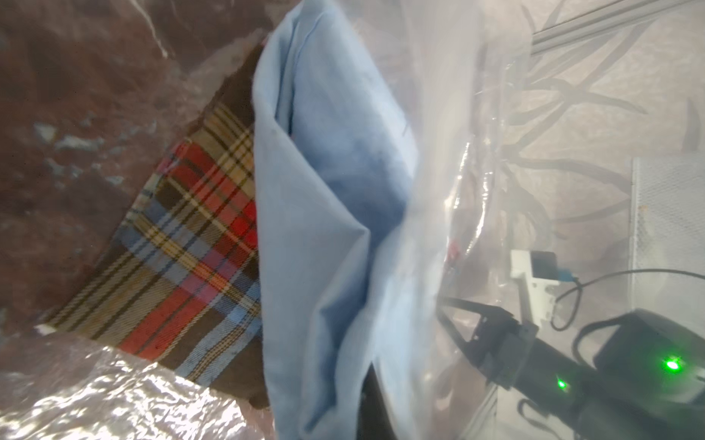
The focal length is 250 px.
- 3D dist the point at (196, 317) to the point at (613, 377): 34.8 cm.
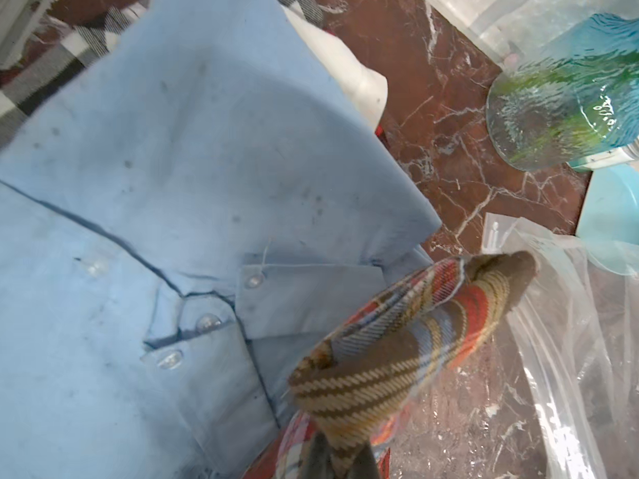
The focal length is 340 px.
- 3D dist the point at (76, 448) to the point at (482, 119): 46.6 cm.
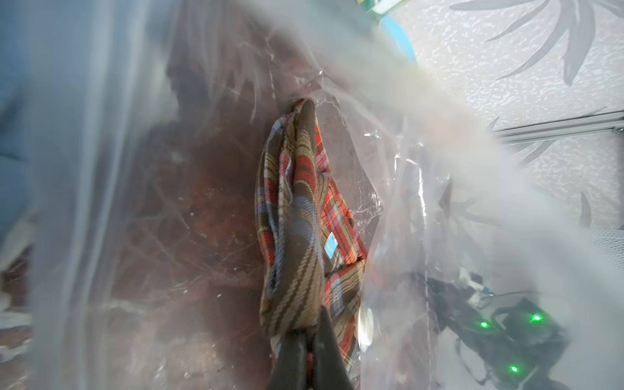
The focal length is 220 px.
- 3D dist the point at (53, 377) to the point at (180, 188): 13.3 cm.
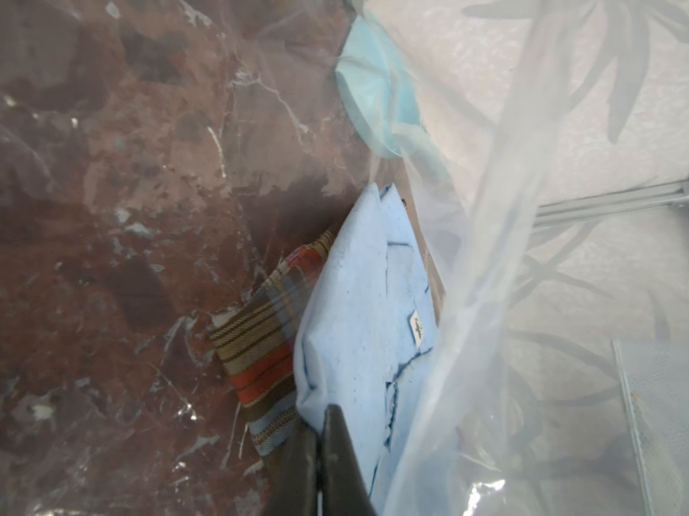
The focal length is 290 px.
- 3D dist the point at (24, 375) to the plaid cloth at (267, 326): 10.0 cm.
